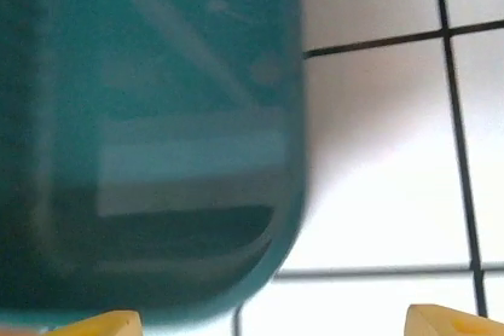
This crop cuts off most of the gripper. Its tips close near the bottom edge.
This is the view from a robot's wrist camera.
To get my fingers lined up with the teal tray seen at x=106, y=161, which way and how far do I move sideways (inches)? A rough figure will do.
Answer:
3 in to the left
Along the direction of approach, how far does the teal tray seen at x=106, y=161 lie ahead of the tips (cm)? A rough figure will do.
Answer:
14 cm
